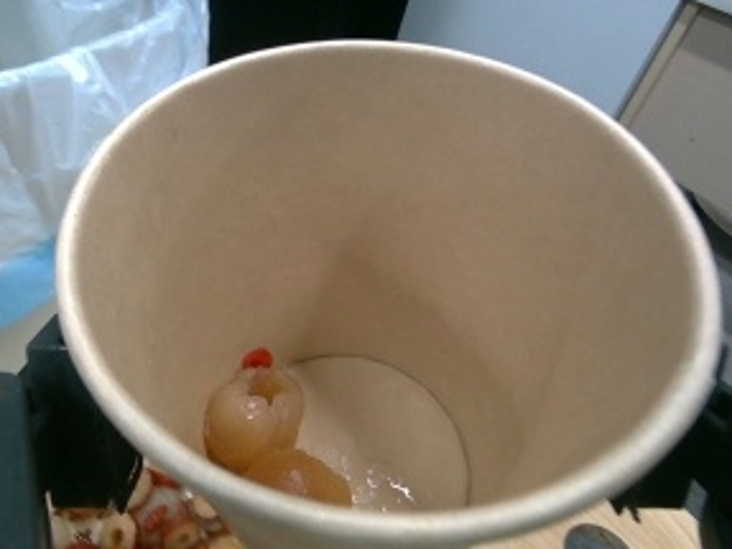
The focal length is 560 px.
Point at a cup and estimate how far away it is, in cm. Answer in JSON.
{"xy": [366, 208], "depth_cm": 13.5}
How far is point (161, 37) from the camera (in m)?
0.265
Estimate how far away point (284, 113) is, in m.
0.108
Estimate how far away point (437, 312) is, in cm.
14.9
